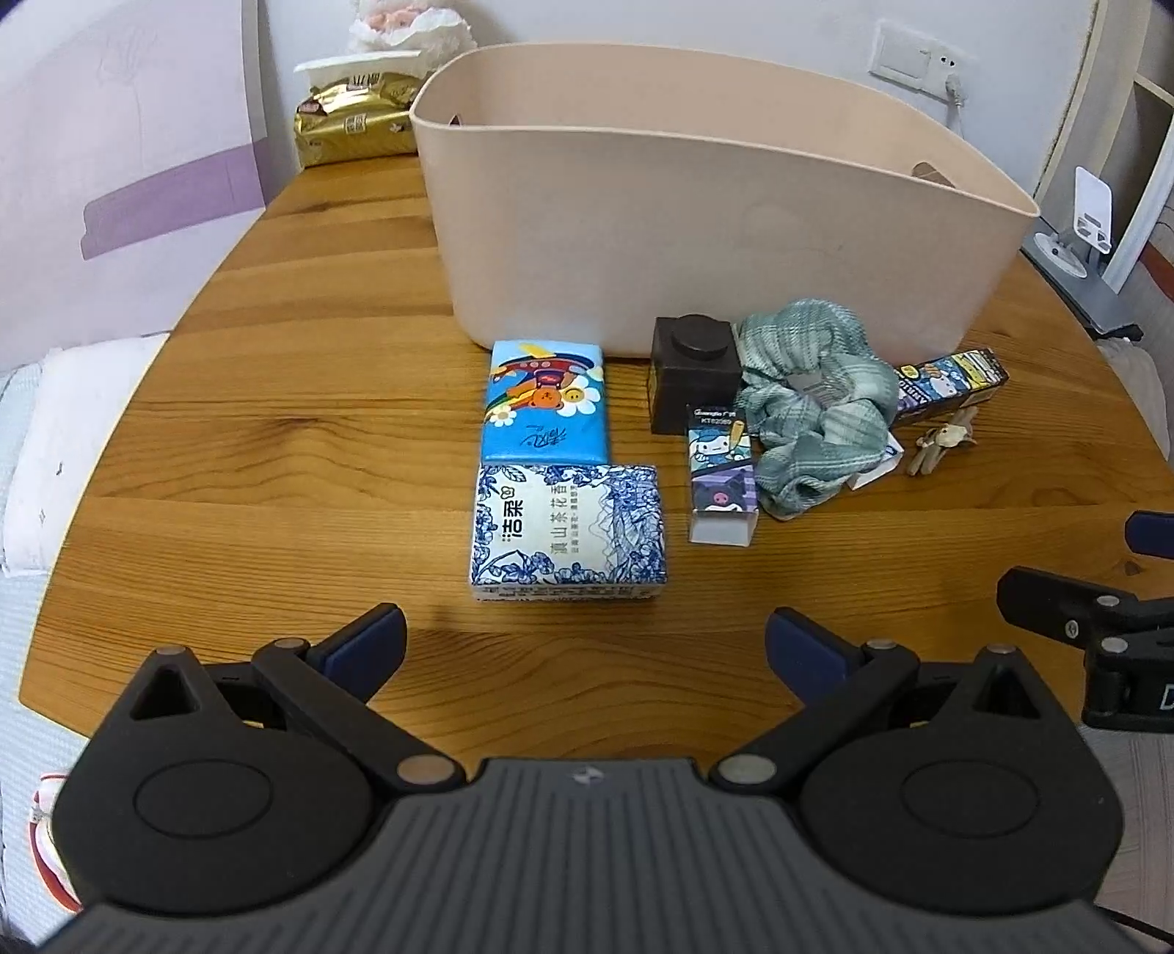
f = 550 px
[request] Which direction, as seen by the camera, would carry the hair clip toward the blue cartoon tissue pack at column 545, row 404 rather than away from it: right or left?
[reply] left
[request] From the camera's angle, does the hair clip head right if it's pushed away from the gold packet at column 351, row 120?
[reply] yes
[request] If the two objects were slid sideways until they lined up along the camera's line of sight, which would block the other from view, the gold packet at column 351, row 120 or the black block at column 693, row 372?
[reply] the black block
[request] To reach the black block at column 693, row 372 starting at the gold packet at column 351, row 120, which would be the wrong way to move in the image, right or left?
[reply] left
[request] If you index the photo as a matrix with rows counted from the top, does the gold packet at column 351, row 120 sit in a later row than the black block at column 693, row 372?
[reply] no
